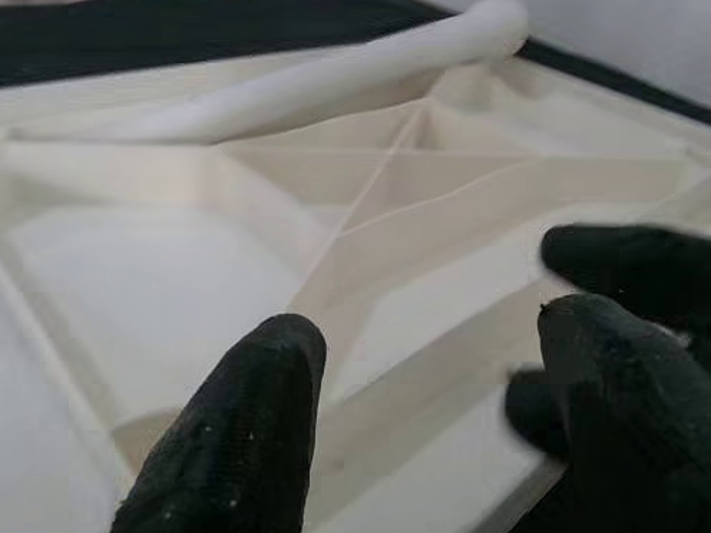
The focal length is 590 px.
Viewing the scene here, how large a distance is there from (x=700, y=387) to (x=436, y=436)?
0.411 feet

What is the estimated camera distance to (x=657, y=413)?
0.062m

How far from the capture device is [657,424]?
6.1cm

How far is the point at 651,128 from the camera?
45.6 centimetres

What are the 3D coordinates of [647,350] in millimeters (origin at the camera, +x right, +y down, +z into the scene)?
(36, 10, 70)

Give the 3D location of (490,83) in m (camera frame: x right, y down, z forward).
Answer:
(0.122, -0.165, 0.519)

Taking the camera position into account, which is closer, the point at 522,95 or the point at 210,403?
the point at 210,403

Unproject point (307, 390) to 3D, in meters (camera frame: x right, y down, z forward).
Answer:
(-0.007, 0.018, 0.084)

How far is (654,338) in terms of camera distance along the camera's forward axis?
0.236 ft

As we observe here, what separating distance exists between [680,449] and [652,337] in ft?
0.059

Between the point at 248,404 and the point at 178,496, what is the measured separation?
1.4cm

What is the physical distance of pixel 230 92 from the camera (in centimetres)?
36.9

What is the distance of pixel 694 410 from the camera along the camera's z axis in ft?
0.199

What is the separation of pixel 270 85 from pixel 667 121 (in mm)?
312

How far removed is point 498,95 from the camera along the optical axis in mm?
522

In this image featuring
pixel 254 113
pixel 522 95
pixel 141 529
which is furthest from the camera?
pixel 522 95

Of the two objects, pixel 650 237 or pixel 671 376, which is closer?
pixel 671 376

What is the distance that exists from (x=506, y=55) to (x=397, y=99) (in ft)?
0.450

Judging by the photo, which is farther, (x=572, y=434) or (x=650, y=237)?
(x=650, y=237)

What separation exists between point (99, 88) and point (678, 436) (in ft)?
1.221

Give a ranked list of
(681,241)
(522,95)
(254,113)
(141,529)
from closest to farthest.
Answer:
(141,529) < (681,241) < (254,113) < (522,95)

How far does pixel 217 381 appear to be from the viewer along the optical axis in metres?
0.078

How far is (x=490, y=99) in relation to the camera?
519 millimetres
